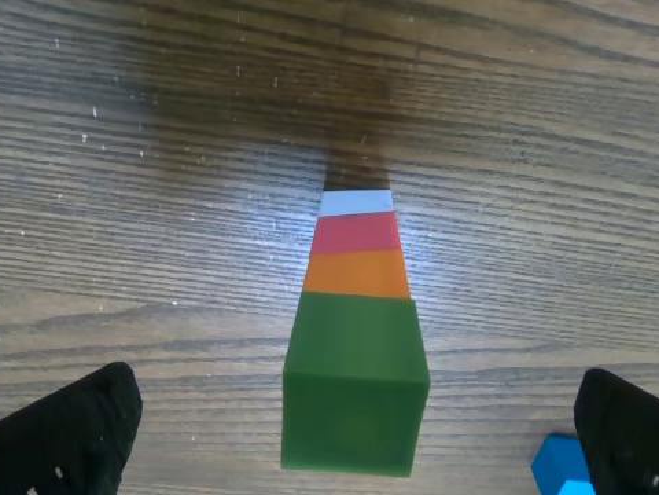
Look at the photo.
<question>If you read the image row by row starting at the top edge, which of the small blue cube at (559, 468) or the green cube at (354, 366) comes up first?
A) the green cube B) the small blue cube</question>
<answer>A)</answer>
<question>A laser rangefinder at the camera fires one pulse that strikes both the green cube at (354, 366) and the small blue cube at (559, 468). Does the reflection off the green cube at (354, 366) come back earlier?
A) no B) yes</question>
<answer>B)</answer>
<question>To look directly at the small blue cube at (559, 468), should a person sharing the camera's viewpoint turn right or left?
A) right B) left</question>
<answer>A)</answer>
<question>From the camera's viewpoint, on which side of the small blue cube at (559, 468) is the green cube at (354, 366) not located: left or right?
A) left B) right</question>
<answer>B)</answer>
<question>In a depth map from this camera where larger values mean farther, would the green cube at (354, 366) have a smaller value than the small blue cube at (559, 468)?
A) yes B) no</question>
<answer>A)</answer>
